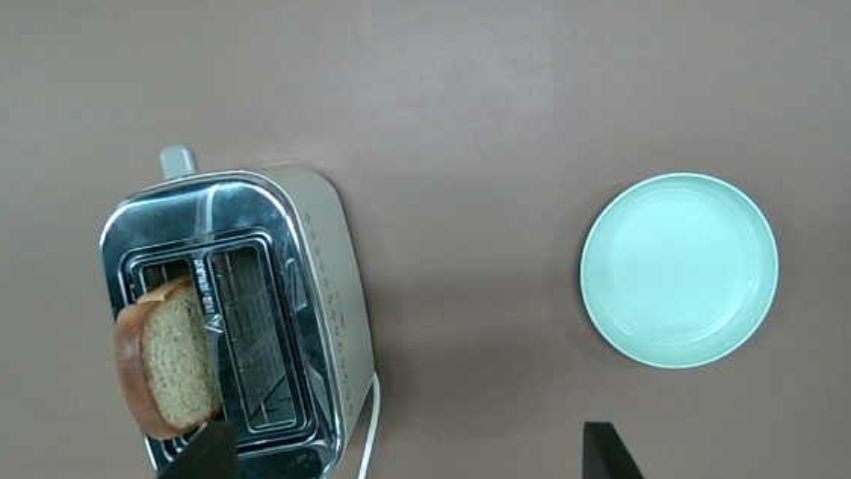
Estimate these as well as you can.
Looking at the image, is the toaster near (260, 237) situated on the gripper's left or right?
left
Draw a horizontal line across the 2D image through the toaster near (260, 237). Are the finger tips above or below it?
below
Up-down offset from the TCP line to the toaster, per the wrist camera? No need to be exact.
up 2 centimetres
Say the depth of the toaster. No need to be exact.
42 centimetres
